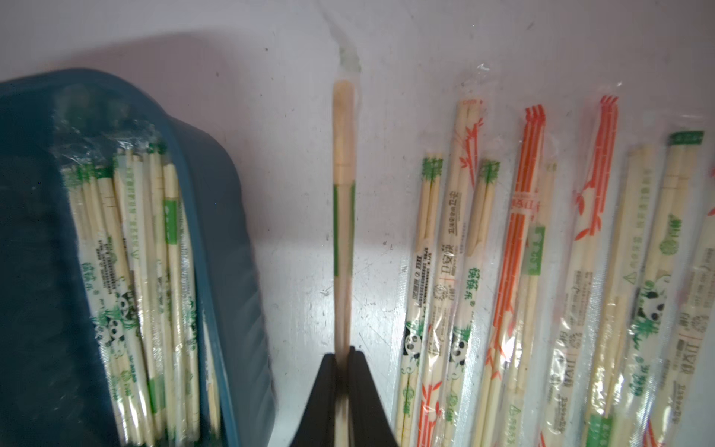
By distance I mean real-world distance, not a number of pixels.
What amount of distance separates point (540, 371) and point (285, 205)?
19.0cm

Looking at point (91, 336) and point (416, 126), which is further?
point (91, 336)

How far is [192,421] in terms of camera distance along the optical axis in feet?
0.58

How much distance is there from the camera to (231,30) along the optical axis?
0.15 m

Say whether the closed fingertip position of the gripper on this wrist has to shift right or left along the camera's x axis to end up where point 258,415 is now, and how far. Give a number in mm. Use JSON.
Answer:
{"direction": "left", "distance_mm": 52}

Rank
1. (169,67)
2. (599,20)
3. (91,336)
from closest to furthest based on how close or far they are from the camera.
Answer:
(599,20)
(169,67)
(91,336)

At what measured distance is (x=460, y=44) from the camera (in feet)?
0.46

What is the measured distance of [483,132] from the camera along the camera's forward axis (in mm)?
145

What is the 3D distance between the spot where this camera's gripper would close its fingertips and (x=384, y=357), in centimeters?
8.5

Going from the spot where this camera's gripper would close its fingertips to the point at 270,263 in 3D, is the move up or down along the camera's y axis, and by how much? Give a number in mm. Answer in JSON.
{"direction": "up", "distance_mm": 25}

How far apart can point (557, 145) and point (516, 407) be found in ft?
0.51

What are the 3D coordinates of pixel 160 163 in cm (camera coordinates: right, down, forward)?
(-12.1, -3.6, 16.3)

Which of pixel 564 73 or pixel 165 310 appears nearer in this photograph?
pixel 564 73

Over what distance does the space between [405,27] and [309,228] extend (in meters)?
0.12

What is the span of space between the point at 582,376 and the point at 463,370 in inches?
2.77

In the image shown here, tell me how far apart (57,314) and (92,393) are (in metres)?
0.06

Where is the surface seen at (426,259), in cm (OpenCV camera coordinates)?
(4.9, 2.1, 15.6)

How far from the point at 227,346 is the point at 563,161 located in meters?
0.20

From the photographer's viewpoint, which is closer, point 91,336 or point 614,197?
point 614,197

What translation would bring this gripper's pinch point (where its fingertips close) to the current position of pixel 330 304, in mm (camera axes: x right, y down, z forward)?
(-12, 0, 74)

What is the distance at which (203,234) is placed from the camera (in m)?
0.11

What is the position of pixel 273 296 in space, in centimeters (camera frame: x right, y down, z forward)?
(-5.1, 4.7, 17.3)

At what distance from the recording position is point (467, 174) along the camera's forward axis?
0.484ft

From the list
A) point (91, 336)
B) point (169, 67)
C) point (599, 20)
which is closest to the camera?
point (599, 20)

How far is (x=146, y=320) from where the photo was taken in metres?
0.17

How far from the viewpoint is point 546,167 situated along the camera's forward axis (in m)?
0.14

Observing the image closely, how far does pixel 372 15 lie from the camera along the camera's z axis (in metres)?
0.14
